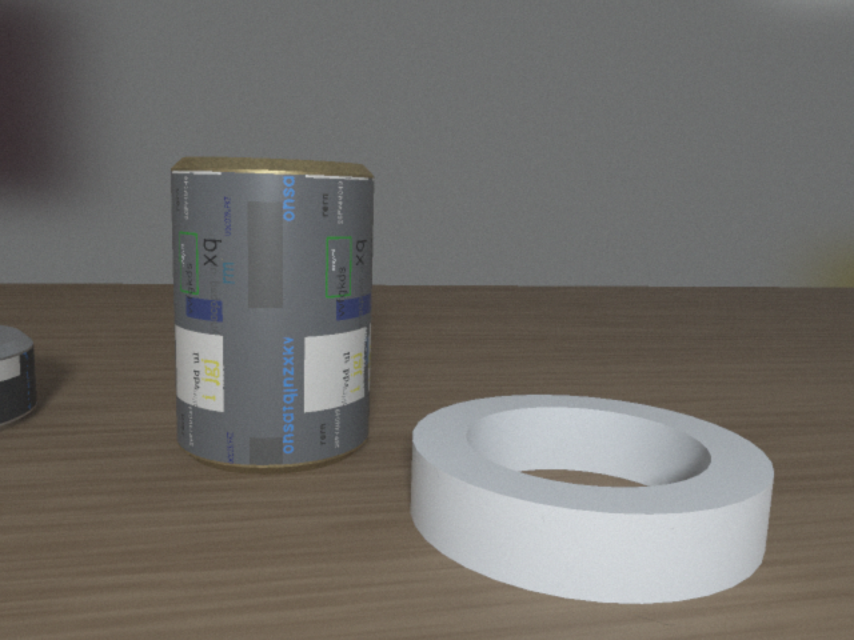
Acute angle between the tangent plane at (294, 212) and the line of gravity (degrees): 0 deg
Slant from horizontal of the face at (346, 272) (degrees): 90 deg
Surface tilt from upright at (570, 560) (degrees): 0 deg
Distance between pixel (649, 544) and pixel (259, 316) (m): 0.14 metres
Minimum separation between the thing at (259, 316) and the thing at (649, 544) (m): 0.03 metres
